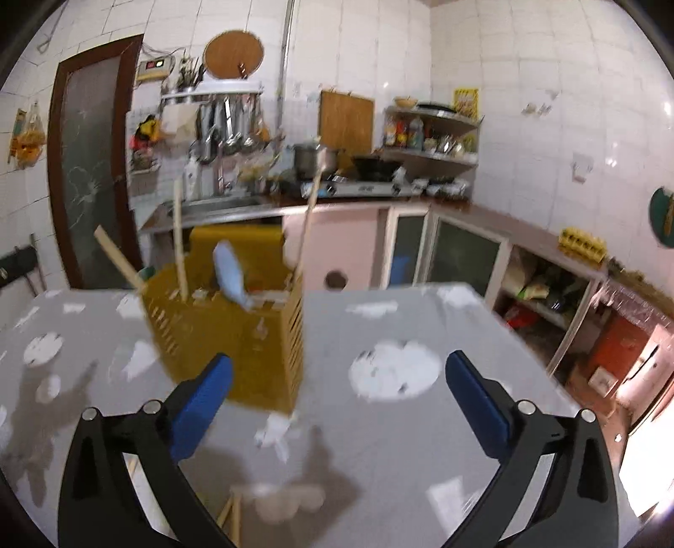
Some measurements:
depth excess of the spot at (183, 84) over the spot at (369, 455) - 28.4in
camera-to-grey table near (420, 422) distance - 9.0in
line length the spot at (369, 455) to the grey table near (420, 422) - 2.6in
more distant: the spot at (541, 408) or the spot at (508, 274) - the spot at (508, 274)
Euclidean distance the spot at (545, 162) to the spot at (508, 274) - 33.7in
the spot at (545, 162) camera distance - 45.6in
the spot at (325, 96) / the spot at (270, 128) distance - 16.9in
